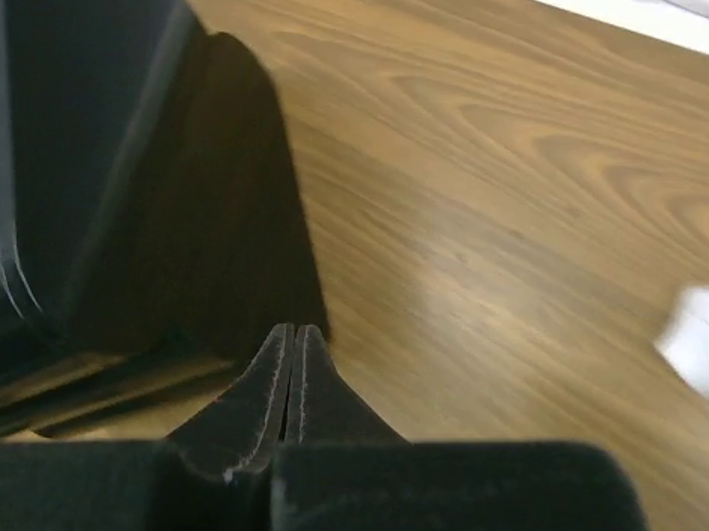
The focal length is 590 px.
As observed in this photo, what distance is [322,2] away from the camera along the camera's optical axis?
1.207ft

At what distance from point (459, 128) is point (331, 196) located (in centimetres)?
8.1

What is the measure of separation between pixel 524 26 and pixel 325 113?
119 mm

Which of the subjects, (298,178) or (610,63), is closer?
(610,63)

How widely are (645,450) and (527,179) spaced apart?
0.428 feet

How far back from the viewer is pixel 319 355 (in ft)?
0.391

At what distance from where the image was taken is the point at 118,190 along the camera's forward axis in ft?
0.652

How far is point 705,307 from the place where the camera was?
9.17 inches

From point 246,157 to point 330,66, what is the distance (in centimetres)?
9.8

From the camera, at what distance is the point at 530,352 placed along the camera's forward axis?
0.277 meters

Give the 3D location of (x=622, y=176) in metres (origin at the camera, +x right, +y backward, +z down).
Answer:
(0.121, -0.272, -0.040)

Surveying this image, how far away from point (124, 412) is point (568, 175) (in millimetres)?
292

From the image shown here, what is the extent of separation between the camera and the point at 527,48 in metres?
0.302

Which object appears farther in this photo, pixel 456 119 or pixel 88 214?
pixel 456 119

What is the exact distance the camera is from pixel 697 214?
0.839 ft

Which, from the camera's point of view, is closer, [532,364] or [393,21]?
[532,364]

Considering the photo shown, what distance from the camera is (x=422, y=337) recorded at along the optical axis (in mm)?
302

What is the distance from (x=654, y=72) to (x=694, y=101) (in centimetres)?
2.2

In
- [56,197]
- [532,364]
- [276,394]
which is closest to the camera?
[276,394]

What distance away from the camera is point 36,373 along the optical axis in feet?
0.624

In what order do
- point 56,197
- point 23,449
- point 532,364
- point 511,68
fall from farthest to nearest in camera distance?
point 511,68 → point 532,364 → point 56,197 → point 23,449

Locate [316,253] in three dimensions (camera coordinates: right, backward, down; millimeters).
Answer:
(-22, -338, -7)

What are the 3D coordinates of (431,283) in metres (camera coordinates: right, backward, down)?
(0.039, -0.305, 0.009)
